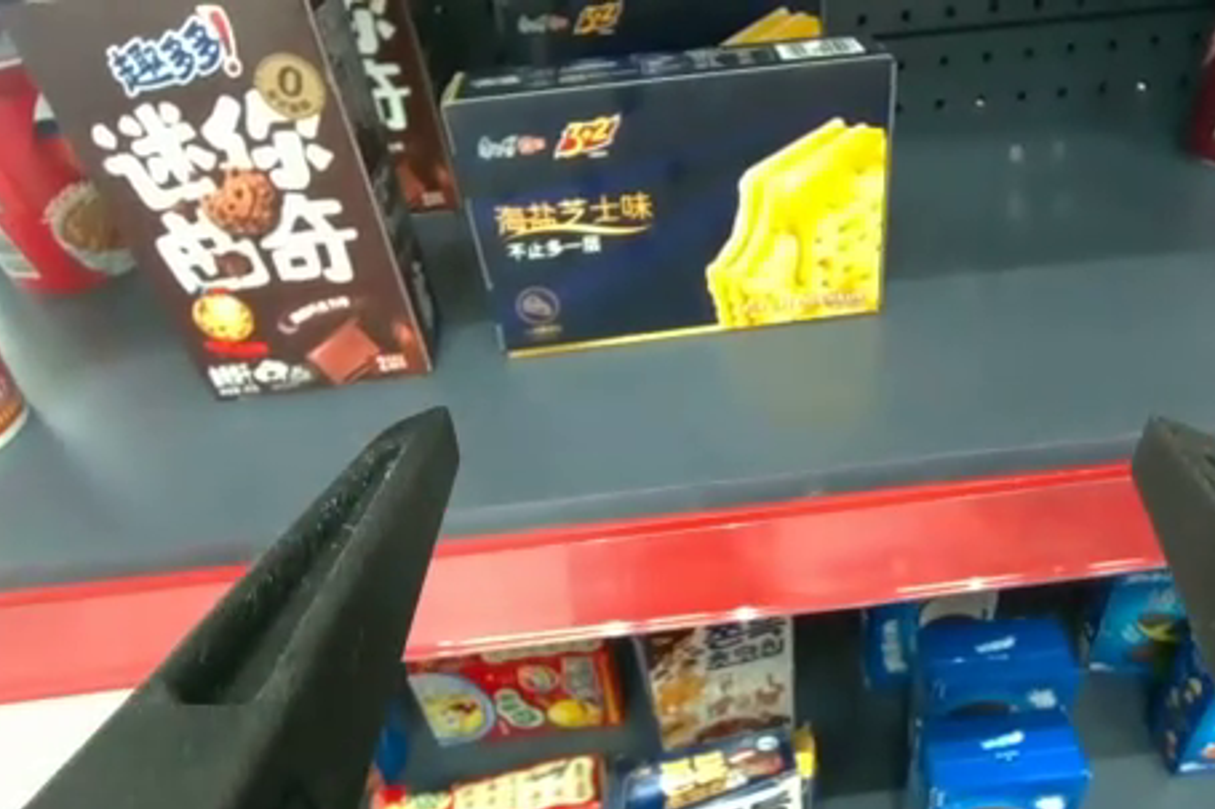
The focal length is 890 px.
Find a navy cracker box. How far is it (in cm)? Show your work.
Pixel: (668, 174)
Endpoints: (468, 216), (885, 169)
Span in pixels = sqrt((885 - 468)^2 + (216 - 169)^2) = 420 px
Real span ≈ 15.5 cm
Depth = focal length * real span / span in pixels = 890 * 15.5 / 420 = 32.8 cm
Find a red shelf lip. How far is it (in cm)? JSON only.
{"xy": [829, 551], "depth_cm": 29.8}
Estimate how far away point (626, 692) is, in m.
0.687
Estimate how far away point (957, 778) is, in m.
0.514
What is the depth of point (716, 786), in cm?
48.9
